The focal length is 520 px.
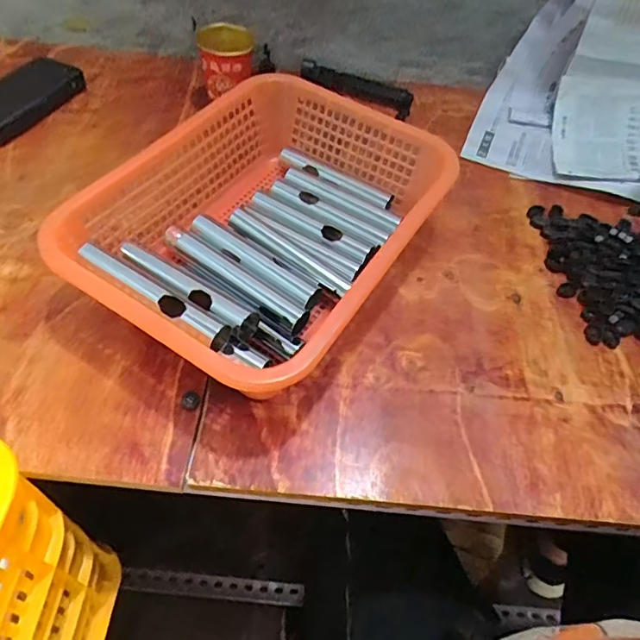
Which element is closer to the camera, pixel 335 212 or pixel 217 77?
pixel 335 212

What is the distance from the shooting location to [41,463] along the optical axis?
1.288 ft

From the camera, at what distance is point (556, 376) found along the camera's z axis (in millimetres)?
468

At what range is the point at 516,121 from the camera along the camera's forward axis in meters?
0.665

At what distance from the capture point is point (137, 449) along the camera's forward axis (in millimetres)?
406

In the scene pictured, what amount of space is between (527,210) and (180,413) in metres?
0.437

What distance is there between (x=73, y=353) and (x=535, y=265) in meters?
0.459

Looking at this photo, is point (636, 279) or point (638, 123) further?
point (638, 123)

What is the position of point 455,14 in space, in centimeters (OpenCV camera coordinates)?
(16.7, -37.5, 63.3)

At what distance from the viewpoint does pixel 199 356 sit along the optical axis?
0.361m

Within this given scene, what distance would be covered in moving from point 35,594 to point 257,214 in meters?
0.369

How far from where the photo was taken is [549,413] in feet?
1.465

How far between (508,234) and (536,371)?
174mm

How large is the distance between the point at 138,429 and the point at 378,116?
374 mm

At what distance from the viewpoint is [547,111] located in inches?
26.33

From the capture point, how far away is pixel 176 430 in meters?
0.420

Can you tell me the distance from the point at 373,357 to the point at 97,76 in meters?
0.541

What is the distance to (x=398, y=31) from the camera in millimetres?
724

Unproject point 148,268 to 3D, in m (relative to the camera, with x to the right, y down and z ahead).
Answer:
(-0.144, -0.043, 0.434)

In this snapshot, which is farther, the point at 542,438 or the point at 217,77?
the point at 217,77

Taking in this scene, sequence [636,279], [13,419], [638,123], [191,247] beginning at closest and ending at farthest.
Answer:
[13,419] < [191,247] < [636,279] < [638,123]

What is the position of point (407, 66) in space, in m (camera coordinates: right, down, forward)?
(0.128, -0.371, 0.756)

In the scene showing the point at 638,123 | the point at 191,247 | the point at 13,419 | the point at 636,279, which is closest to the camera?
the point at 13,419
